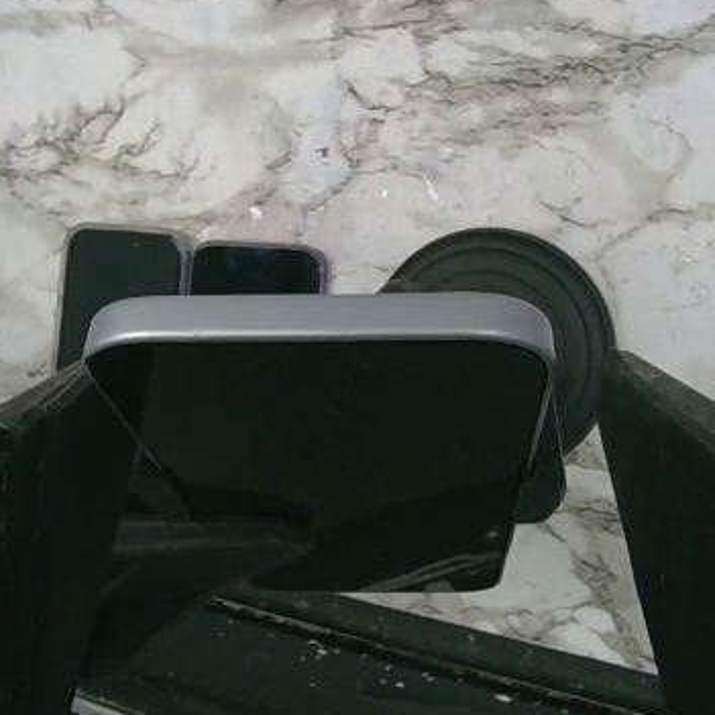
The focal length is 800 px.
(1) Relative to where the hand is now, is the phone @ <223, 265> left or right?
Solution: left
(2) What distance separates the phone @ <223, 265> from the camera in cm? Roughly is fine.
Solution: 40
